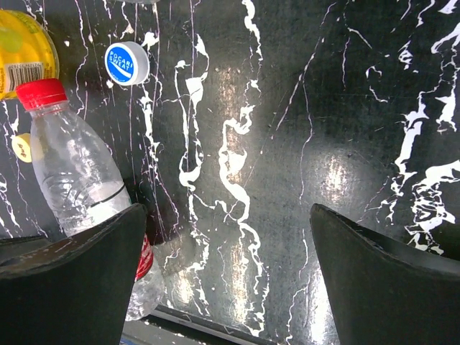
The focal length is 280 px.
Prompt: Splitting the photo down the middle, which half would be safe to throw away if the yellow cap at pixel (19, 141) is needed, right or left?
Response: Right

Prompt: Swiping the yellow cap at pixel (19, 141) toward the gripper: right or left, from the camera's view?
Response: Right

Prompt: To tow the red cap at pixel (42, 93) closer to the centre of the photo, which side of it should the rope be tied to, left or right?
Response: Right

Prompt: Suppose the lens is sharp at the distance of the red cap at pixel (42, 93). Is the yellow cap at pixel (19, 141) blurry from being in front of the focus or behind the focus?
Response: Behind the focus

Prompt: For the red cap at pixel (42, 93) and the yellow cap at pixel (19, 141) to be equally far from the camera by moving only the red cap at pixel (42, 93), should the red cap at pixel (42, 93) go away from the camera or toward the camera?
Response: Away from the camera

